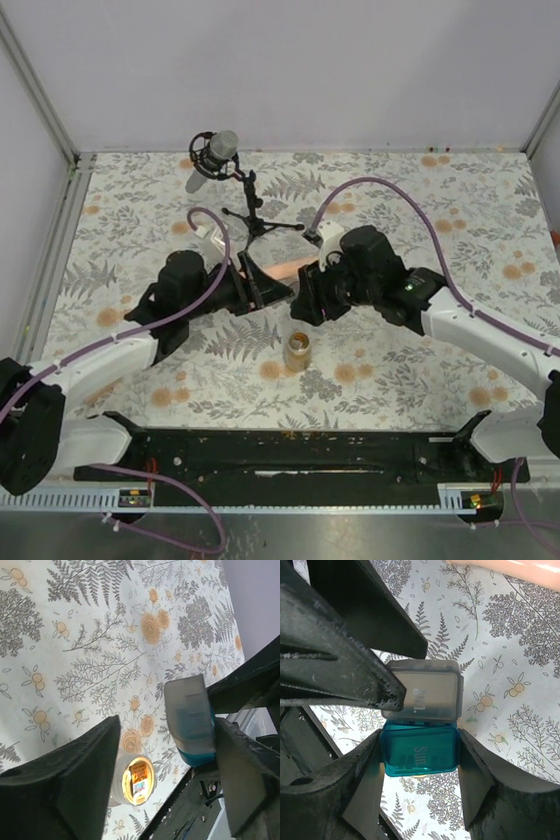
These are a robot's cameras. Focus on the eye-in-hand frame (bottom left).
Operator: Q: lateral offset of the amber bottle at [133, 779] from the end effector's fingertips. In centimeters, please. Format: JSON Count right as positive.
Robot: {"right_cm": -2.5}
